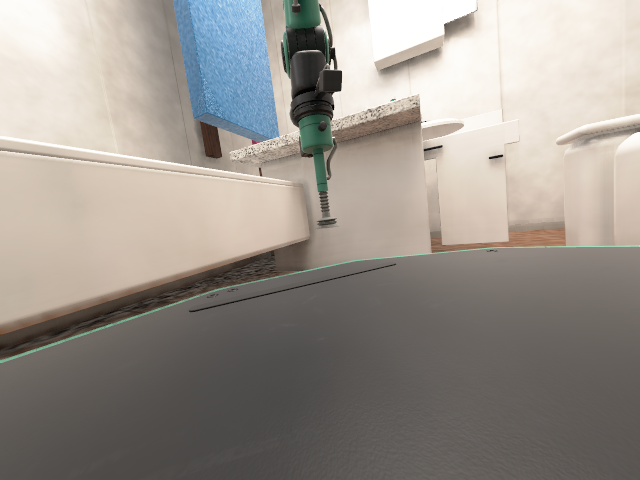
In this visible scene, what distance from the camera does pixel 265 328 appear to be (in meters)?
0.113

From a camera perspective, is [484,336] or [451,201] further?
[451,201]

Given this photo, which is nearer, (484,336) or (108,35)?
(484,336)

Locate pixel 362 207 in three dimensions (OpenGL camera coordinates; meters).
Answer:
(0.209, 0.160, -1.142)

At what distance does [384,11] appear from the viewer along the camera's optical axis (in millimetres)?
1761

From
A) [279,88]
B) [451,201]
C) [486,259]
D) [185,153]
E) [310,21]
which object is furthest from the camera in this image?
[279,88]

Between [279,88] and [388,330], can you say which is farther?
[279,88]

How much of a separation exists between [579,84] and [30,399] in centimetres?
253.8

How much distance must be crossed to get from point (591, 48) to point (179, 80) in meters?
2.697

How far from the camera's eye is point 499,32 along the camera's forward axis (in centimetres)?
163.9

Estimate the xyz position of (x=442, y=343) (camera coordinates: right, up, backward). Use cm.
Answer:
(4.4, -3.7, -8.3)

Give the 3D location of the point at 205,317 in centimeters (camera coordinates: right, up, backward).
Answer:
(-6.8, -4.6, -13.8)

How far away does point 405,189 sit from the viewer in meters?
1.050

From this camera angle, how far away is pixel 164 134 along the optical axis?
1479 mm

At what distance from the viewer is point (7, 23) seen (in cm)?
93.6

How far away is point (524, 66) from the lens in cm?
161.2

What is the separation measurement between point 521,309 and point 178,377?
140 millimetres

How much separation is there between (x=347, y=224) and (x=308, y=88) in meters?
0.873

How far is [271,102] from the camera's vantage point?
158.6 centimetres

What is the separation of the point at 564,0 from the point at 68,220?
274.1cm

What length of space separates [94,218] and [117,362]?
1.687 ft

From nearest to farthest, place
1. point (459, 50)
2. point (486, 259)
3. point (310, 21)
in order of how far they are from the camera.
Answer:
point (486, 259) → point (310, 21) → point (459, 50)

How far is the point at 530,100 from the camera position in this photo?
63.96 inches
